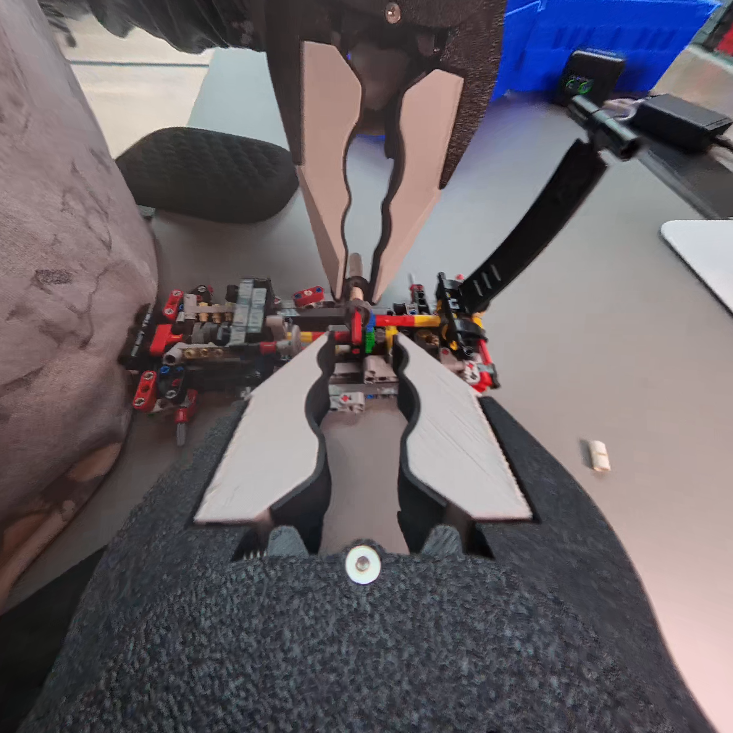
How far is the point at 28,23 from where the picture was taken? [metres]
0.150 m
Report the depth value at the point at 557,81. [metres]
0.502 m
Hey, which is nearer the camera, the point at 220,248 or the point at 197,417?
the point at 197,417
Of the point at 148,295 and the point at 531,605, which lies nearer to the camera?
the point at 531,605
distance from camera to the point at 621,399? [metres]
0.215 m
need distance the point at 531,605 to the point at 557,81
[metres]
0.735 m
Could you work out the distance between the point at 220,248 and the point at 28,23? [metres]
0.143 m
